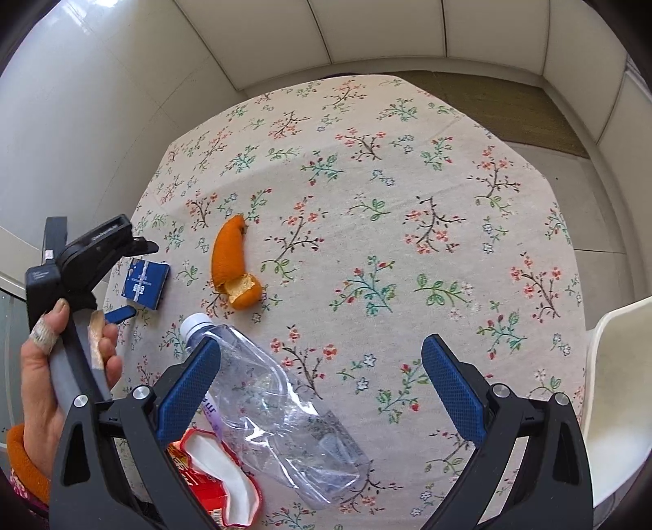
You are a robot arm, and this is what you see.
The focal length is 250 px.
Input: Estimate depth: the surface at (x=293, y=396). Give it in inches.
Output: ~7 in
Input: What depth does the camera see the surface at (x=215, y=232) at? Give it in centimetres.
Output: ~26 cm
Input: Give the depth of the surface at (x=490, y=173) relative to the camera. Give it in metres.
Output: ~0.19 m
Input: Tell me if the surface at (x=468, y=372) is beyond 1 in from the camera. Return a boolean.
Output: True
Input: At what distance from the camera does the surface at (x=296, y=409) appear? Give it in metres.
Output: ~0.17 m
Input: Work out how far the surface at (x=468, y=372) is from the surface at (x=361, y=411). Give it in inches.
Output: ~4 in
